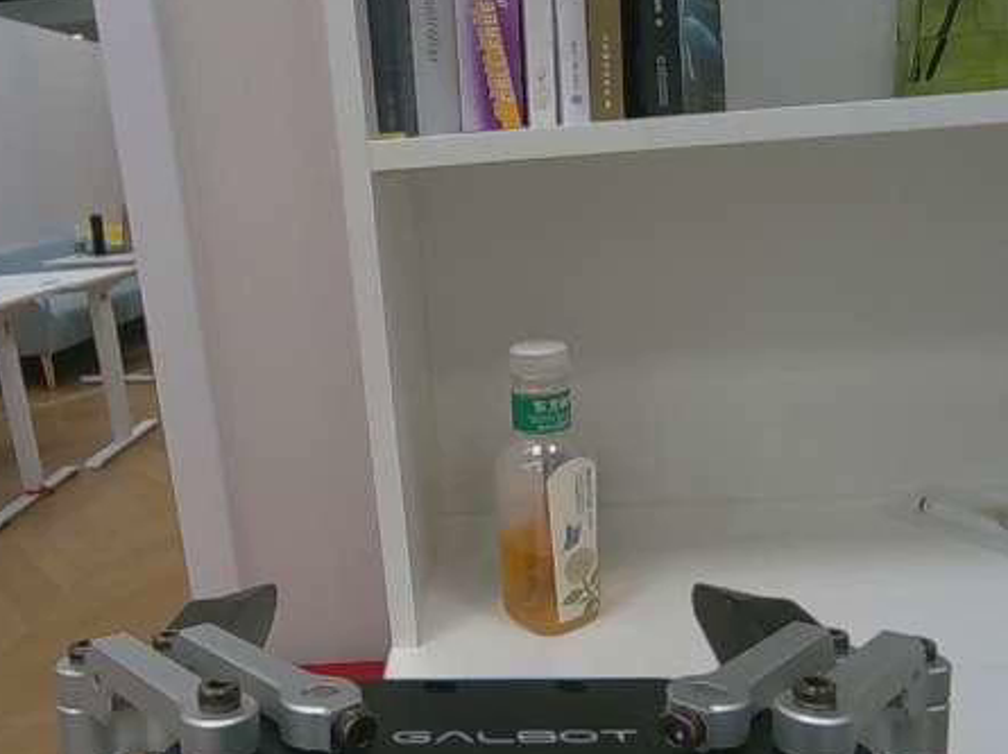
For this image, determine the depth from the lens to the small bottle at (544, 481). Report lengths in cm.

roughly 58.3 centimetres

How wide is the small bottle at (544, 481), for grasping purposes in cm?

roughly 6.5 centimetres

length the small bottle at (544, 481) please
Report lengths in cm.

roughly 20.0 centimetres

